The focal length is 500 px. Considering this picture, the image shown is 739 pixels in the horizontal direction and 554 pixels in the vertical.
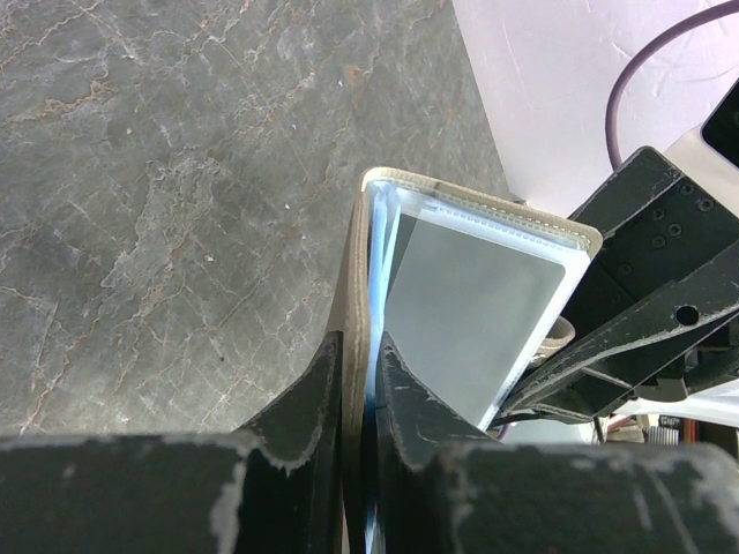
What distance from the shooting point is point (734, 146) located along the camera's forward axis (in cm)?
21.1

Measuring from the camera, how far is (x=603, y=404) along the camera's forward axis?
0.222m

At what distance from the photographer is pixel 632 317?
19.0cm

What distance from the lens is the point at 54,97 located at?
0.704ft

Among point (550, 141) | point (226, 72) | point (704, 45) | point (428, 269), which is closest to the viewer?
point (428, 269)

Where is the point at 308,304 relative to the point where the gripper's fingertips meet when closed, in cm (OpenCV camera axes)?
(-3.8, -0.1, 18.8)

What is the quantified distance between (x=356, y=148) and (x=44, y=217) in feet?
0.785

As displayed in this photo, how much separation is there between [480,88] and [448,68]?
10.9 centimetres

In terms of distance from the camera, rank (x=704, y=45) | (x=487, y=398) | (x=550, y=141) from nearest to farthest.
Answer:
1. (x=487, y=398)
2. (x=704, y=45)
3. (x=550, y=141)

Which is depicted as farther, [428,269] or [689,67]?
[689,67]

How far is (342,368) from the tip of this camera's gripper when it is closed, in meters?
0.040

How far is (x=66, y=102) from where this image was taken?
0.218 m

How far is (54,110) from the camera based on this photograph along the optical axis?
8.44 inches

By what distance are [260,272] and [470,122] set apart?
386 mm

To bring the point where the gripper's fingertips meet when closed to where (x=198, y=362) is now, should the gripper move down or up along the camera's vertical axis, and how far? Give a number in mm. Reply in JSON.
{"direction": "down", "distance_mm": 27}

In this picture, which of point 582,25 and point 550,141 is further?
point 550,141

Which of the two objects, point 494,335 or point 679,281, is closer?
point 494,335

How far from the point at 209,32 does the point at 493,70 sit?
445 millimetres

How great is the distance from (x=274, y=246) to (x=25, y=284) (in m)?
0.141

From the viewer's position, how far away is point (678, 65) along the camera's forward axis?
548mm

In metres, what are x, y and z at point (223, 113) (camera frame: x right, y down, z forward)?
(-0.085, -0.095, 0.289)

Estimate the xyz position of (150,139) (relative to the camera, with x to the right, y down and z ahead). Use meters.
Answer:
(-0.111, -0.070, 0.250)

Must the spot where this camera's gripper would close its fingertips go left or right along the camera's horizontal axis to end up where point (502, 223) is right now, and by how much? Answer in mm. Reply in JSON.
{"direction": "right", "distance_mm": 42}

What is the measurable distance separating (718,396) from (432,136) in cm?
34.0

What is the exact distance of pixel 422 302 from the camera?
16.2 centimetres

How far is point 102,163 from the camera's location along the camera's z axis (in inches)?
9.03

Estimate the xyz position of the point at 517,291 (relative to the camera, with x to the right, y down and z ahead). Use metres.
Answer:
(0.047, 0.005, 0.158)
